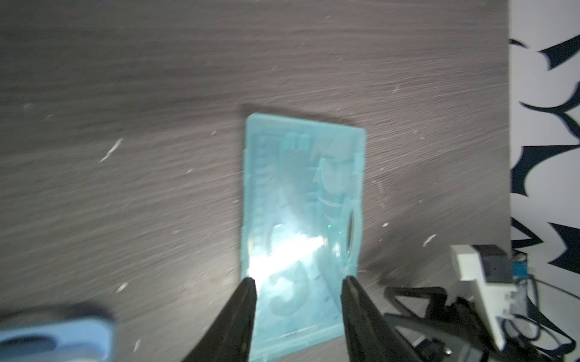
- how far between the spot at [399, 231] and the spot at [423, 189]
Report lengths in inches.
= 3.2
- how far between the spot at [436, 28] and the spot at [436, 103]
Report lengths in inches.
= 4.2
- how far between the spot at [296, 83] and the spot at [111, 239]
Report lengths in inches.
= 9.1
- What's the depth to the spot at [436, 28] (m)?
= 0.319
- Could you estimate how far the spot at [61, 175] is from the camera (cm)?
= 16.0
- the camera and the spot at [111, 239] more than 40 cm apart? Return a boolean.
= false
